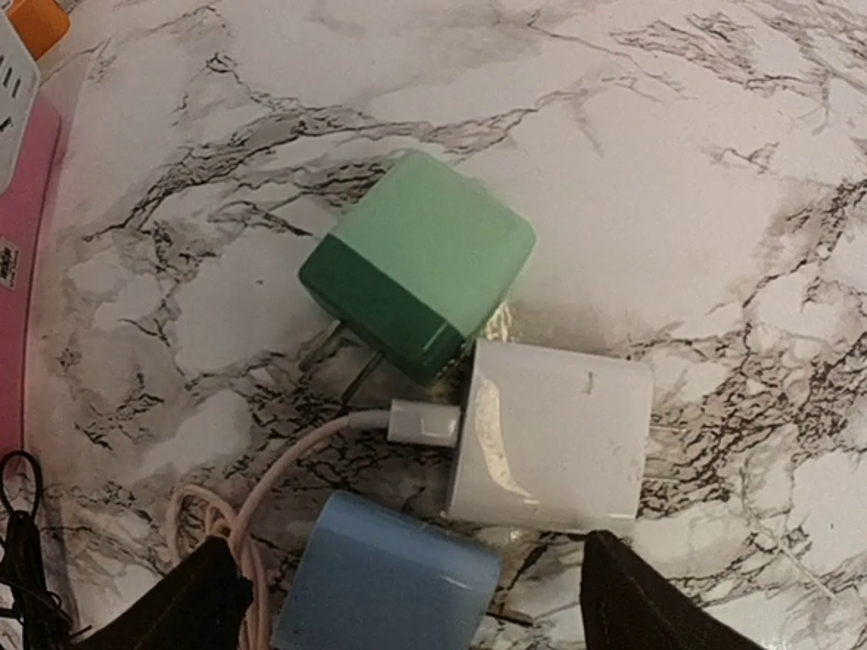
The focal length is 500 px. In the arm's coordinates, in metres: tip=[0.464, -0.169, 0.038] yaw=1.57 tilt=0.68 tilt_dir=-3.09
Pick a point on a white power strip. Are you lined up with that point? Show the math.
White power strip: at (0, 100)
Going straight down, the gripper lands at: (410, 561)
Error right in the image ≈ -0.124 m
Error up in the image ≈ 0.120 m
Image right, in the arm's axes = (cos(yaw), sin(yaw)) = (cos(1.57), sin(1.57)) = (0.001, 1.000)
Image up, in the arm's axes = (-sin(yaw), cos(yaw)) = (-1.000, 0.001)
Move = error right × image right + error up × image up = -0.124 × (0.001, 1.000) + 0.120 × (-1.000, 0.001) = (-0.120, -0.124) m
New position = tip + move = (0.464, -0.169) + (-0.120, -0.124) = (0.344, -0.293) m
Distance to move = √((-0.120)² + (-0.124)²) = 0.173 m
Lined up (within 0.02 m)? 0.173 ≥ 0.02, so no
